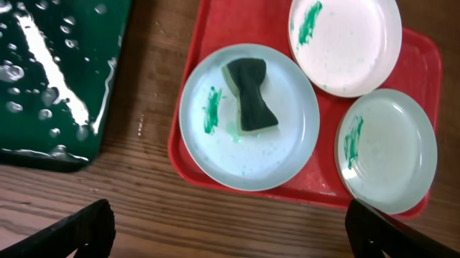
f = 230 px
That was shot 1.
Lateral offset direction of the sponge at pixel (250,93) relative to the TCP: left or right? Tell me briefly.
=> Right, as far as I can tell.
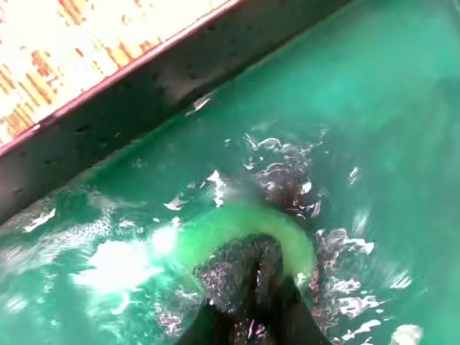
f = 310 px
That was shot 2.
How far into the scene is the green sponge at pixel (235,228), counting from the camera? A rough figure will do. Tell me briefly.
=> Depth: 4 inches.
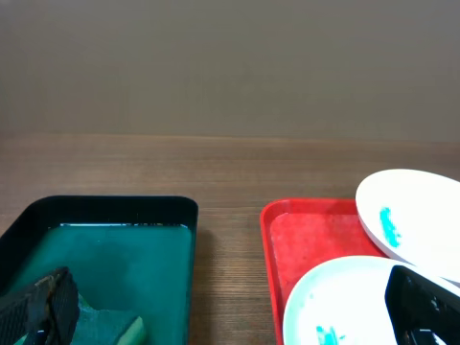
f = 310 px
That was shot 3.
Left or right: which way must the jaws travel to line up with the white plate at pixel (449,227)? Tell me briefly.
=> Right for the white plate at pixel (449,227).
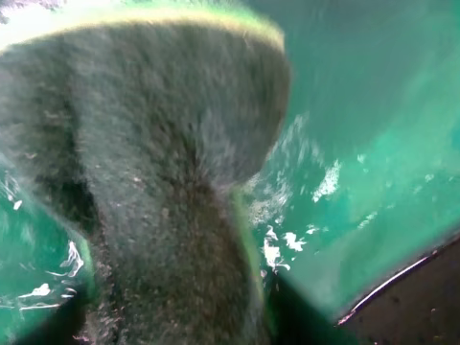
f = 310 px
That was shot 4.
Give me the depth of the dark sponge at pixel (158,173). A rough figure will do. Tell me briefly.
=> About 3 inches from the camera.
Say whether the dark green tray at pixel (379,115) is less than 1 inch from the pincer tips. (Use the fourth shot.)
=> no
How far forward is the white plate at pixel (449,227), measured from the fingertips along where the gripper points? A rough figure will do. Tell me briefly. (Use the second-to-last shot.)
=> About 9 inches, forward only.
